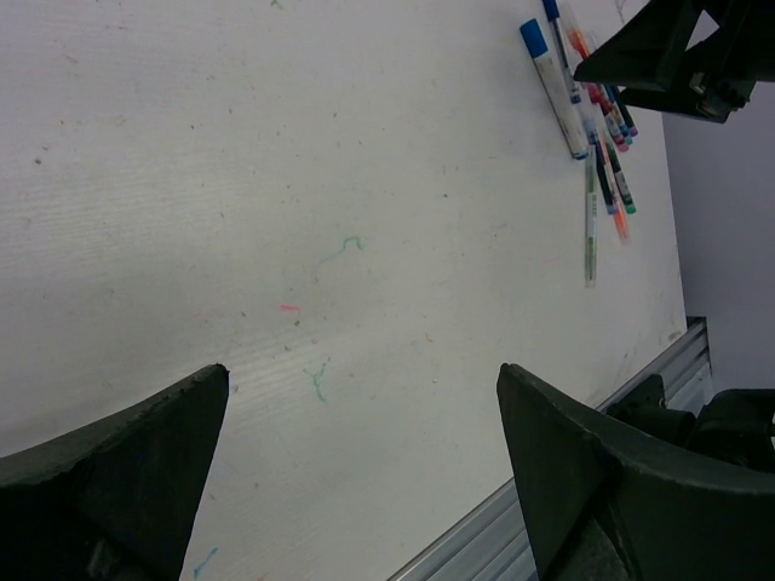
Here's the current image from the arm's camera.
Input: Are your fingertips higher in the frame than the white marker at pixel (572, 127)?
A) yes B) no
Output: B) no
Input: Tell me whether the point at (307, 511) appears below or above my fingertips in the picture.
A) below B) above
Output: A) below
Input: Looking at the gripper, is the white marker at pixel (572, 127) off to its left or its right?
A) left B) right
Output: B) right
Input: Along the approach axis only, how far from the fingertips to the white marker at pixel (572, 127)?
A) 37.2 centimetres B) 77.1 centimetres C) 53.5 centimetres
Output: A) 37.2 centimetres
